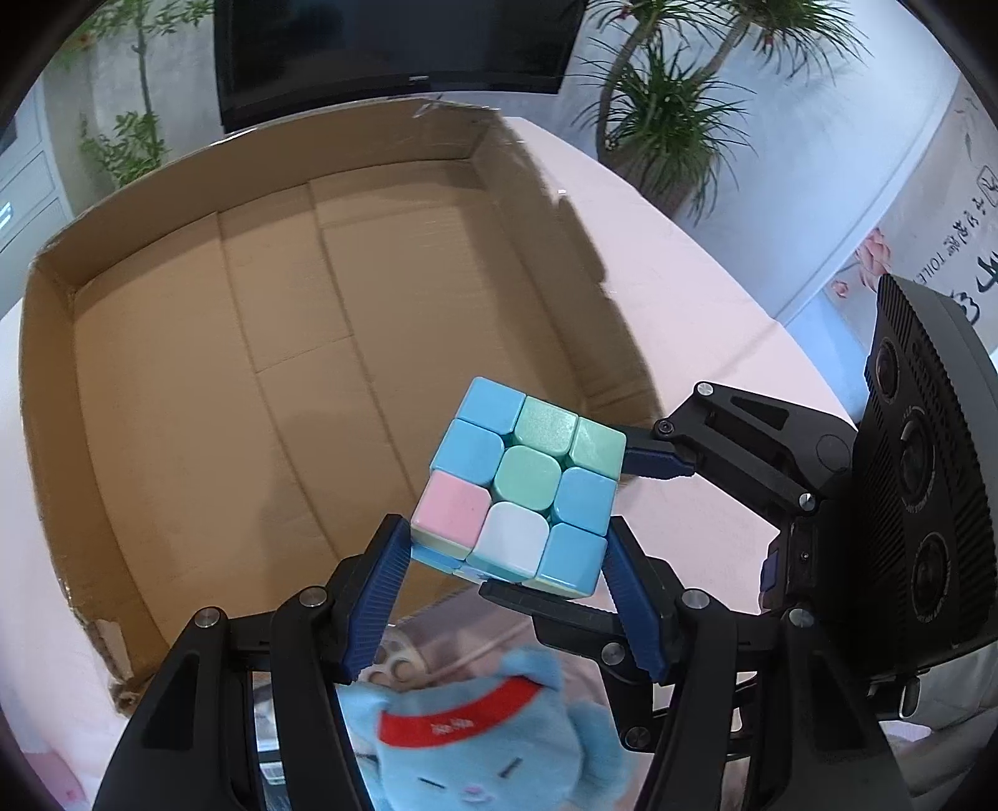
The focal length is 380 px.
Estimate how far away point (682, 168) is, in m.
1.249
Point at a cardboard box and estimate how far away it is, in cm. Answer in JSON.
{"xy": [254, 342], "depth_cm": 25.5}
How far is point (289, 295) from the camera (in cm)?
27.2
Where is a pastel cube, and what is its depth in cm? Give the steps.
Position in the image: (452, 508)
Endpoints: (436, 551), (463, 480)
Size in pixels = √((463 − 436)² + (551 − 480)²) = 76 px
Physical size ≈ 2.4 cm
Distance from the camera = focal length × physical size / size in pixels = 380 × 2.4 / 76 = 12.0 cm
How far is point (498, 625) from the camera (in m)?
0.260
